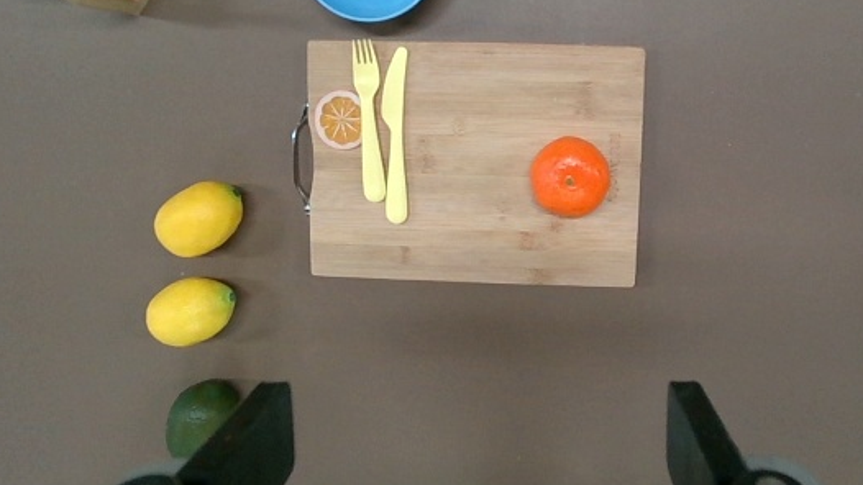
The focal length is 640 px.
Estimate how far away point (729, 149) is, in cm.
62.7
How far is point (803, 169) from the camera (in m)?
0.627
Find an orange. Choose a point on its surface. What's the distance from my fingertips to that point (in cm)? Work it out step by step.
Where the fingertips would meet: pixel (482, 396), depth: about 16.4 cm
Orange: pixel (570, 166), depth: about 56.6 cm
Ahead = object depth - fingertip depth = 56.6 - 16.4 = 40.2 cm
Right of the fingertips: about 5.3 cm
Down from the fingertips: about -5.3 cm
Distance = sqrt(ahead^2 + right^2 + down^2) = sqrt(40.2^2 + 5.3^2 + (-5.3)^2) = 40.9 cm
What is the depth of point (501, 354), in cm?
65.7
